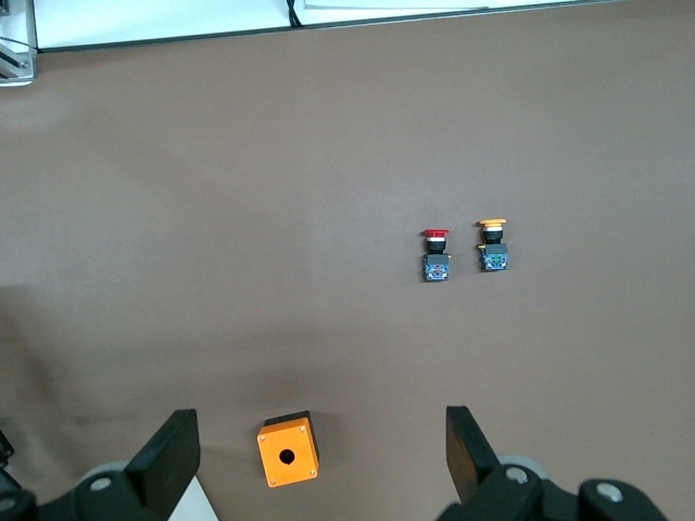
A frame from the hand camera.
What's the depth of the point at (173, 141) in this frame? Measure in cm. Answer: 65.1 cm
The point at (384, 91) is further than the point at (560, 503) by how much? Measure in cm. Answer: 55.0 cm
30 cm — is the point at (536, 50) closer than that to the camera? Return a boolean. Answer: false
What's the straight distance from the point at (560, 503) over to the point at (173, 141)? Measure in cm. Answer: 68.6 cm
